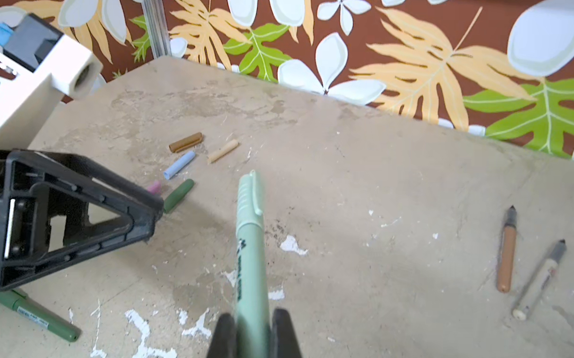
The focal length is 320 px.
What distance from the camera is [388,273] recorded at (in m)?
0.360

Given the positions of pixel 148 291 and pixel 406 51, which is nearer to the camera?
pixel 148 291

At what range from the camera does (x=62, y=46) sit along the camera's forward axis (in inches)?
6.90

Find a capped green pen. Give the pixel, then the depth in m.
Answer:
(38, 314), 0.298 m

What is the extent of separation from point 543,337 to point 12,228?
41.0cm

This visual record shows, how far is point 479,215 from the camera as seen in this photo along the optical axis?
1.384 ft

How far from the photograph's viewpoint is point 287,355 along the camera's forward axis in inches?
3.22

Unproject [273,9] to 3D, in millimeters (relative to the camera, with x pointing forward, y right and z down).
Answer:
(618, -29, -319)

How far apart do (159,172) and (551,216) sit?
50.1cm

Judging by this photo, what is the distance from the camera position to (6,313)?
0.305m

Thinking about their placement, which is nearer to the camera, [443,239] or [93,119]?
[443,239]

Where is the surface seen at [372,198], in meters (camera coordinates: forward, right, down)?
(0.437, 0.106, 0.021)

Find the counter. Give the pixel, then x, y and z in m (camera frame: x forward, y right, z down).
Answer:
(382, 189), at (0.449, 0.122, 0.011)

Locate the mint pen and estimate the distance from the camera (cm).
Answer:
(251,262), 12.0 cm

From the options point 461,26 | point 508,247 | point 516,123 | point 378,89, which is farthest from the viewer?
point 378,89

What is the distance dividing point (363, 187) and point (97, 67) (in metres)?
0.347

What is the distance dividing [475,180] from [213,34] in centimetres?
59.3

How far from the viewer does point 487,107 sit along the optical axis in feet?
1.793

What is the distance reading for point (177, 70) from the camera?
0.715 metres

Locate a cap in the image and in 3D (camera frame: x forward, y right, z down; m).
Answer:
(249, 193), at (0.158, -0.019, 0.006)

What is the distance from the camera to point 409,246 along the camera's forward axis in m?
0.384
